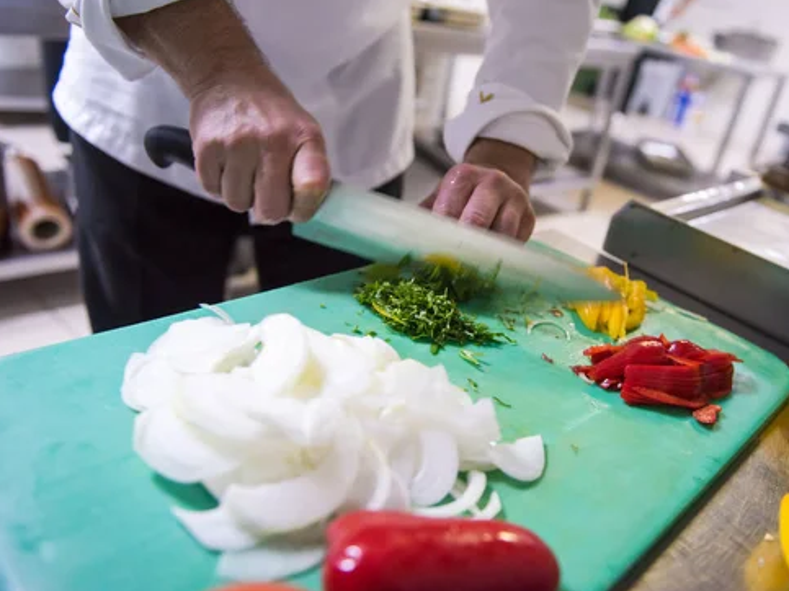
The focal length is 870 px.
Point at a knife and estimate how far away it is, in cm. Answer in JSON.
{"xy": [412, 234], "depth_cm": 58.4}
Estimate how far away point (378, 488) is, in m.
0.426
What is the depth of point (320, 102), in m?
0.681
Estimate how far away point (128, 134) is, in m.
0.637
